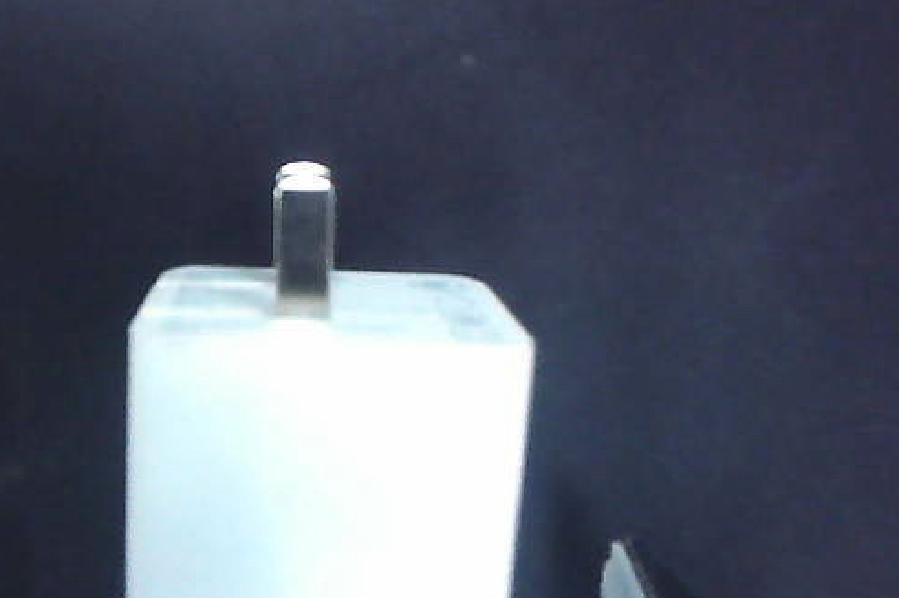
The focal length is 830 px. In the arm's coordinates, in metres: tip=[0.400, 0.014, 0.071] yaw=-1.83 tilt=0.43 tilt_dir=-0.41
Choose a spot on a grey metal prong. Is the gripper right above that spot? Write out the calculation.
Grey metal prong: pixel (310, 277)
Spot straight below the gripper: (289, 551)
Gap right in the image: about 0.002 m
Gap up in the image: about 0.032 m
Image right, in the arm's axes = (cos(yaw), sin(yaw)) = (cos(-1.83), sin(-1.83)) = (-0.256, -0.967)
Image up, in the arm's axes = (-sin(yaw), cos(yaw)) = (0.967, -0.256)
Move = gap right * image right + gap up * image up = 0.002 * (-0.256, -0.967) + 0.032 * (0.967, -0.256) = (0.030, -0.010) m
New position = tip + move = (0.400, 0.014) + (0.030, -0.010) = (0.430, 0.004) m
Distance to move = sqrt(0.030^2 + (-0.010)^2) = 0.032 m
Lined up (within 0.02 m)? 0.032 >= 0.02, so no
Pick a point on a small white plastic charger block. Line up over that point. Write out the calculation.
Small white plastic charger block: pixel (326, 467)
Spot straight below the gripper: (289, 551)
Gap right in the image: about 0.005 m
Gap up in the image: about 0.014 m
Image right, in the arm's axes = (cos(yaw), sin(yaw)) = (cos(-1.83), sin(-1.83)) = (-0.256, -0.967)
Image up, in the arm's axes = (-sin(yaw), cos(yaw)) = (0.967, -0.256)
Move = gap right * image right + gap up * image up = 0.005 * (-0.256, -0.967) + 0.014 * (0.967, -0.256) = (0.012, -0.008) m
New position = tip + move = (0.400, 0.014) + (0.012, -0.008) = (0.412, 0.006) m
Distance to move = sqrt(0.012^2 + (-0.008)^2) = 0.014 m
Lined up before moving (within 0.02 m)? 0.014 < 0.02, so yes
